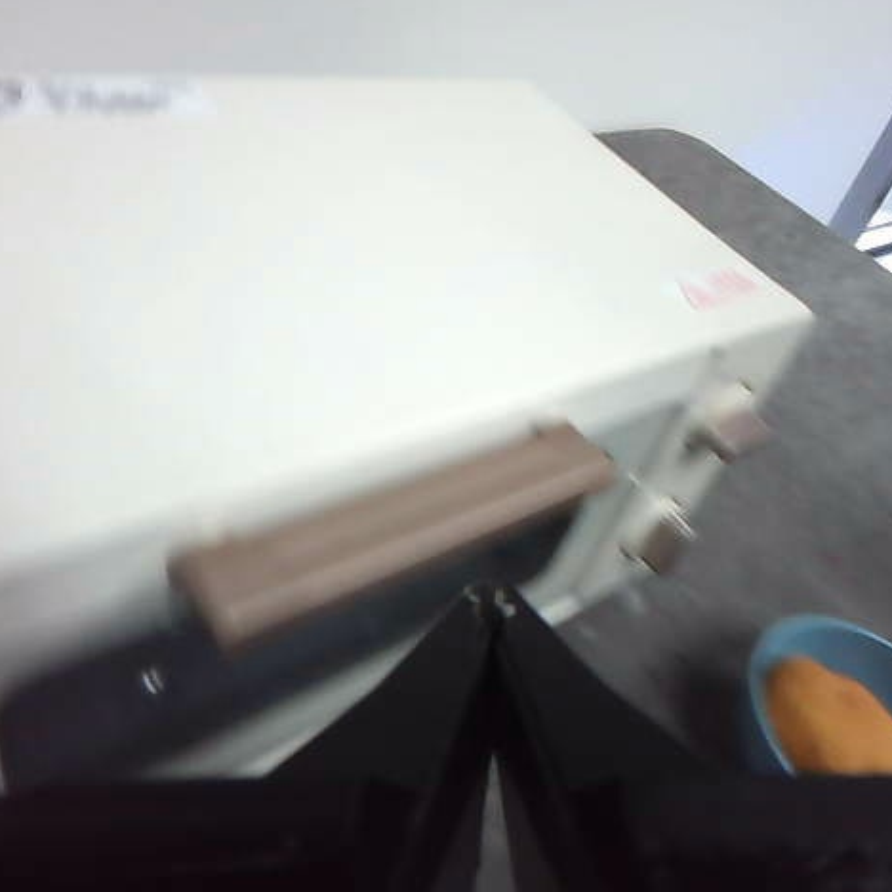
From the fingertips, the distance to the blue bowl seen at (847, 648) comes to 39.3cm.
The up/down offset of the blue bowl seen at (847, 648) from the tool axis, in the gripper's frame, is 19.5cm down.
